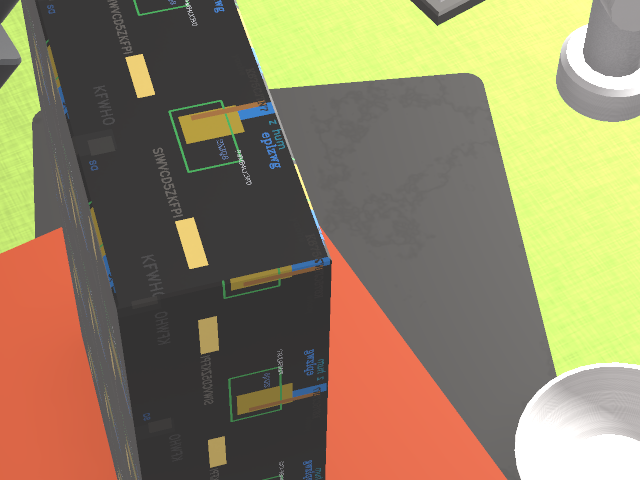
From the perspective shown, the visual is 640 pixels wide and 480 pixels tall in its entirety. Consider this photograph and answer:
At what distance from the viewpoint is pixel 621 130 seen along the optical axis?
4.018ft

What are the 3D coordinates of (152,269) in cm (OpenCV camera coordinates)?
(-4.3, 0.8, 42.5)

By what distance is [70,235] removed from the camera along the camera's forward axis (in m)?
0.619

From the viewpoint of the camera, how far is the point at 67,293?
77.0 cm

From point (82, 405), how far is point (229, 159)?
0.312 metres

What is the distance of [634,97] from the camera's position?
1.206m

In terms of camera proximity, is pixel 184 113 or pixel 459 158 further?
pixel 459 158

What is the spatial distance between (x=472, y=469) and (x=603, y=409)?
0.363 metres

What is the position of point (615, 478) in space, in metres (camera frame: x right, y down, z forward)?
(0.185, 0.150, 1.043)

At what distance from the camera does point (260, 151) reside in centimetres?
44.9

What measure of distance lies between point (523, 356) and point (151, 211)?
0.695 metres

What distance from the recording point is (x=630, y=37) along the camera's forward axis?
117.7cm

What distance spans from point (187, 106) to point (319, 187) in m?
0.730

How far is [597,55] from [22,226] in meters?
0.429

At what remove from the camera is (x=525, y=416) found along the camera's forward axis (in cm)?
102.7

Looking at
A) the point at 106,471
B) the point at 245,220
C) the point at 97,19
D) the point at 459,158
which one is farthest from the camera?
the point at 459,158

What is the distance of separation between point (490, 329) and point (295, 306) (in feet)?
2.254

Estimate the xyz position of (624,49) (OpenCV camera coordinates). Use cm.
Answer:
(21.7, -13.6, 118.6)

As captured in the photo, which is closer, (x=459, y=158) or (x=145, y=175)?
(x=145, y=175)

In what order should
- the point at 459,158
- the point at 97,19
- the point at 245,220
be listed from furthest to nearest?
the point at 459,158 → the point at 97,19 → the point at 245,220

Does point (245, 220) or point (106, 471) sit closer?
point (245, 220)

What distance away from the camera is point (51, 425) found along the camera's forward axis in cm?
72.7

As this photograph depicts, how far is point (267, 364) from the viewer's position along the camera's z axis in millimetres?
458
